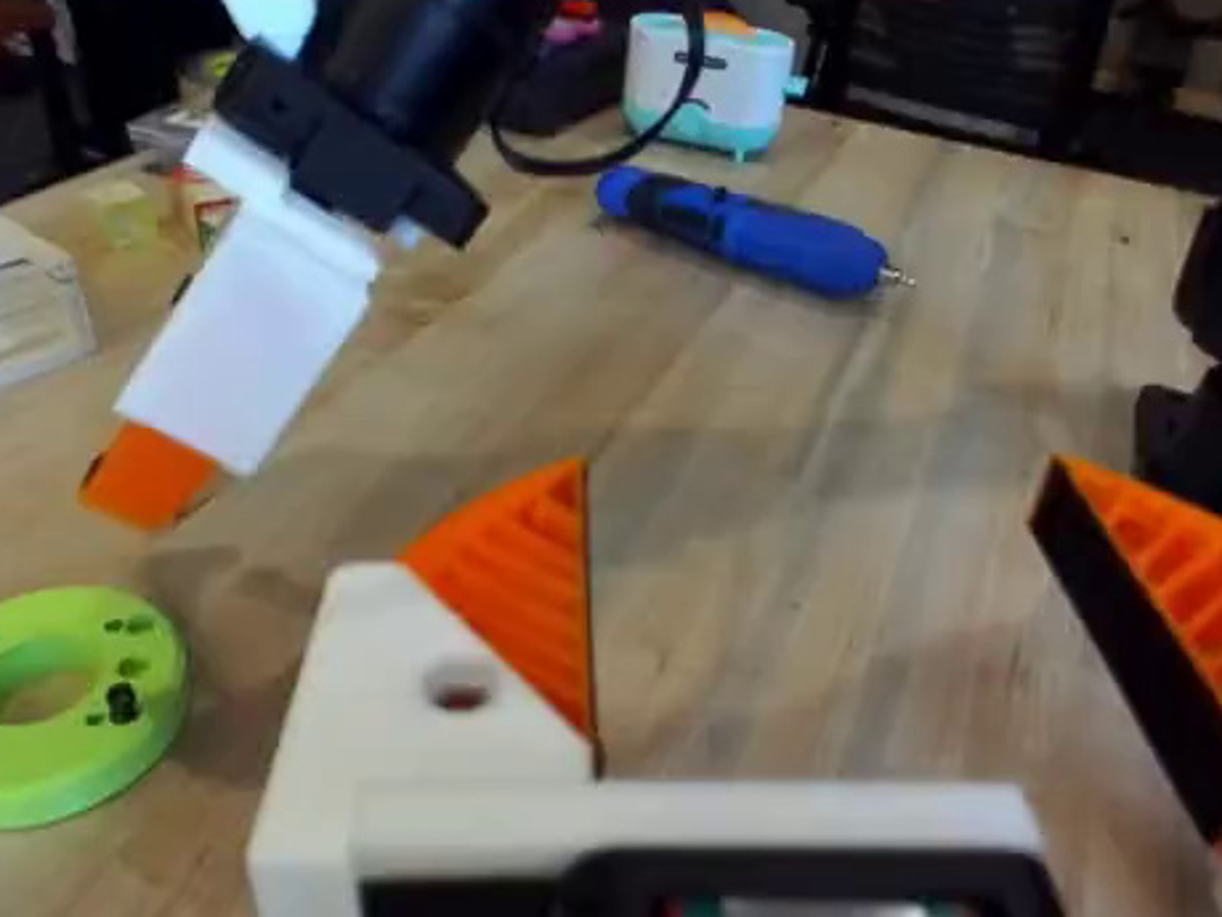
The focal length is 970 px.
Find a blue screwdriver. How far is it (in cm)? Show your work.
Position in the image: (800, 248)
Opposite edges: (599, 181), (906, 283)
Size in the image = sqrt((906 - 599)^2 + (283 - 181)^2) = 324 px
True size ≈ 22.1 cm
Distance = focal length * true size / size in the image = 970 * 22.1 / 324 = 66.2 cm
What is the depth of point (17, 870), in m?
0.286
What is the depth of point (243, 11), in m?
0.222
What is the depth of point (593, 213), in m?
0.699
